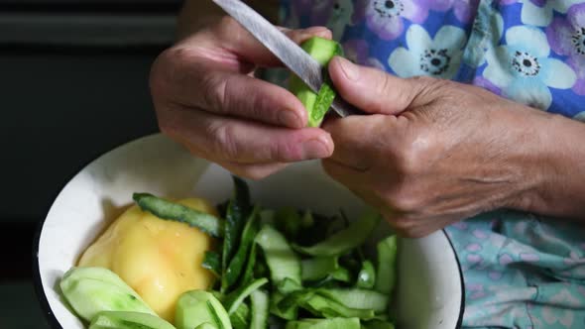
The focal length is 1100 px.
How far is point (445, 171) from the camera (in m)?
0.638
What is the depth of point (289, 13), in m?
0.788
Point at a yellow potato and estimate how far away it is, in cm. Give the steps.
Position in the image: (155, 256)
Edges: (91, 245), (210, 273)
Size in the image = sqrt((210 - 91)**2 + (273 - 245)**2) = 122 px
True size ~ 7.1 cm
Depth = focal length * true size / size in the image = 1100 * 7.1 / 122 = 64.0 cm
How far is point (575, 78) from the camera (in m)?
0.677
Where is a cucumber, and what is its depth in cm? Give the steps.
Position in the image: (99, 292)
Edges: (59, 282), (155, 313)
Size in the image = sqrt((155 - 59)**2 + (313 - 282)**2) = 101 px
True size ~ 5.4 cm
Depth = focal length * true size / size in the image = 1100 * 5.4 / 101 = 58.8 cm
